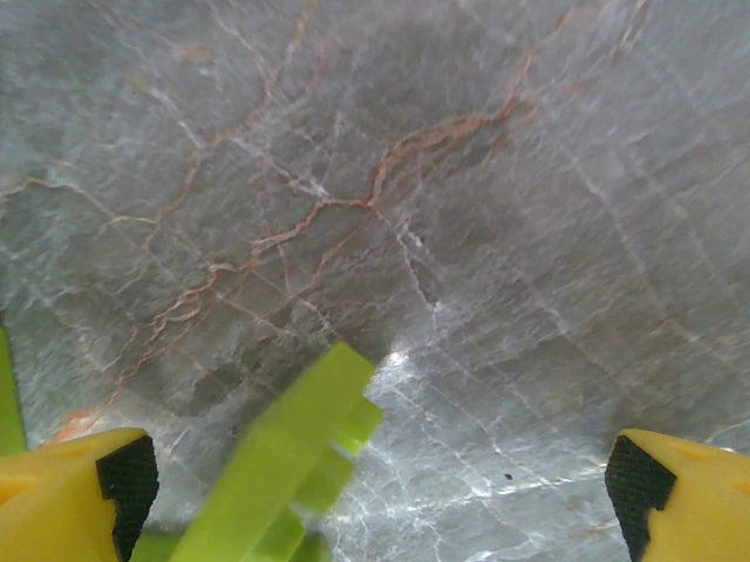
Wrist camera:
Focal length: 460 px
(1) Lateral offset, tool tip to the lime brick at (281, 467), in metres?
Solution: Left by 0.018 metres
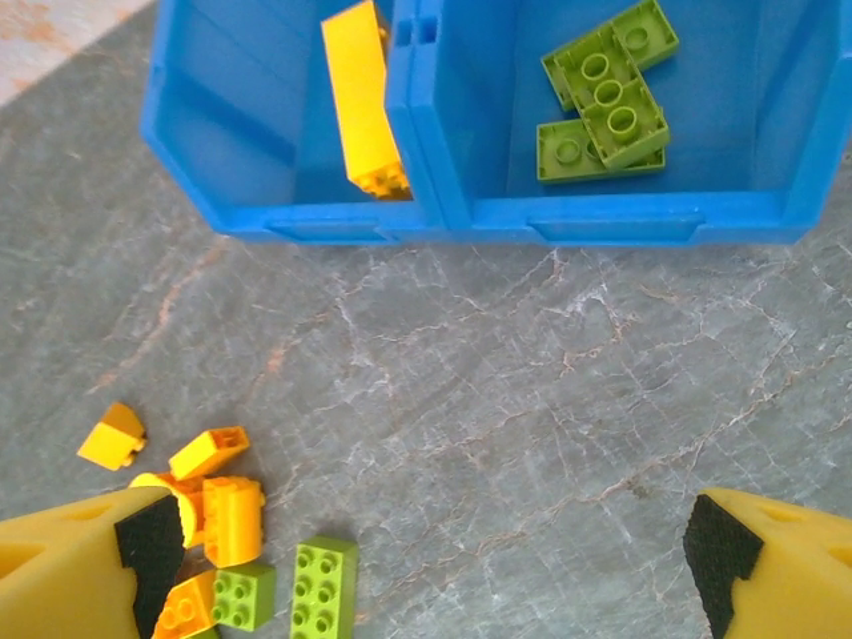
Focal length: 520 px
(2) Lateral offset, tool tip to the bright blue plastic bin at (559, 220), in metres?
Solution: Right by 0.058 metres
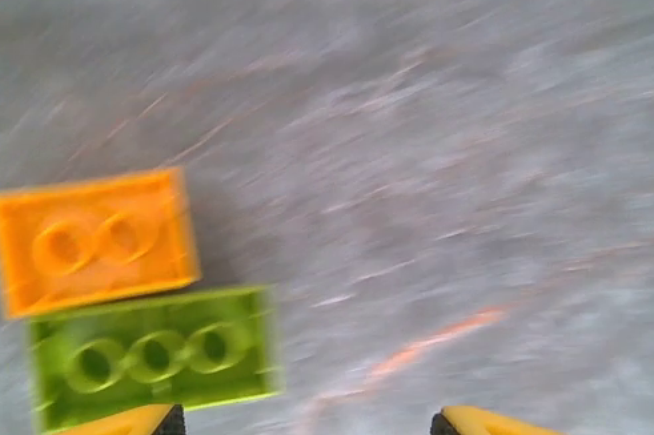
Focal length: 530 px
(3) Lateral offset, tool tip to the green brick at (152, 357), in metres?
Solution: Left by 0.043 metres
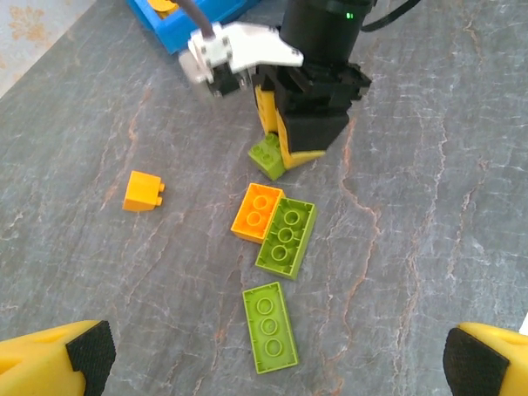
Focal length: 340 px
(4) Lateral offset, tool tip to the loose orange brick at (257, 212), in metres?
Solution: Left by 0.019 metres
